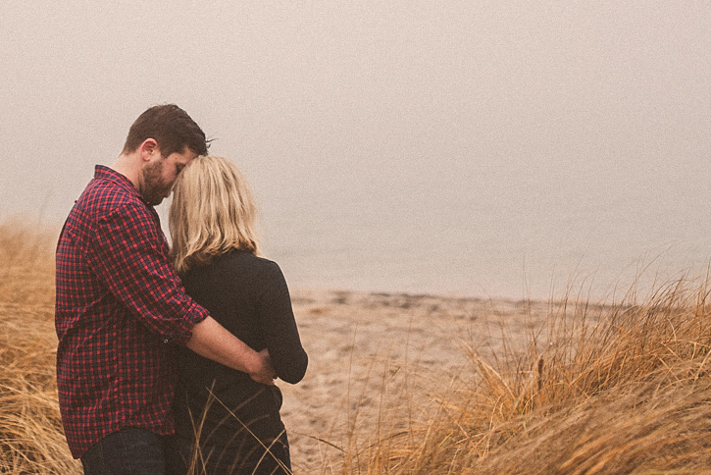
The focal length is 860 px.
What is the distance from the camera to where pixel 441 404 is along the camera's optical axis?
157 inches

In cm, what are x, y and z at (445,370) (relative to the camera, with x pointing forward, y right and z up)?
(613, 57, -88)

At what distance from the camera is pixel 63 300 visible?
2.71m

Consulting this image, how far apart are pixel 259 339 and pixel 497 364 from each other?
2.49m

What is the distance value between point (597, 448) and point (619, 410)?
32 centimetres

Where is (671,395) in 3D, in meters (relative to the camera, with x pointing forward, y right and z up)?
(2.92, 0.95, -0.47)

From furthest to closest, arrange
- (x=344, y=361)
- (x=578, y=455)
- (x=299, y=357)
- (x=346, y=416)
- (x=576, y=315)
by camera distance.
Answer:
(x=344, y=361) → (x=346, y=416) → (x=576, y=315) → (x=299, y=357) → (x=578, y=455)

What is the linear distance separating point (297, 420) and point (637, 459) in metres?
4.02

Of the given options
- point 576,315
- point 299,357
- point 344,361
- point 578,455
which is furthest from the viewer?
point 344,361

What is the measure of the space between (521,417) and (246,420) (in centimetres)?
100

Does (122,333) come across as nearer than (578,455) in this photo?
No

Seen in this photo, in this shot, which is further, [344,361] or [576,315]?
[344,361]

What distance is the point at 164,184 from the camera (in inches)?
110

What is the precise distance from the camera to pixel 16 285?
6818mm

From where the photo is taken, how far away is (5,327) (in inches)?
208

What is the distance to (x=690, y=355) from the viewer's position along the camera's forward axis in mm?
3916

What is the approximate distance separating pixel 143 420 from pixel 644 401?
1575mm

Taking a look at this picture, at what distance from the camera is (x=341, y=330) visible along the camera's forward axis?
9.23 metres

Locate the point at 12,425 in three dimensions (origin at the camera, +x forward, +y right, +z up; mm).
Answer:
(4365, -1773, -977)

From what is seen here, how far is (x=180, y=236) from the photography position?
272 cm

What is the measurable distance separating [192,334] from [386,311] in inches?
308

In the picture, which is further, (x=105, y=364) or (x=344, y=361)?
(x=344, y=361)

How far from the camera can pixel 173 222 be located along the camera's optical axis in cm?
276
